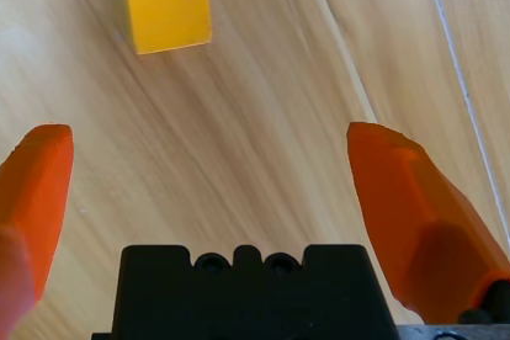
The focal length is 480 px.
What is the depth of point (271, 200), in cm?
32.7
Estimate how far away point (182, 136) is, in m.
0.299
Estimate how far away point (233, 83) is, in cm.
29.4
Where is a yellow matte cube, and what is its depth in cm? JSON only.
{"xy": [169, 10], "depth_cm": 23.3}
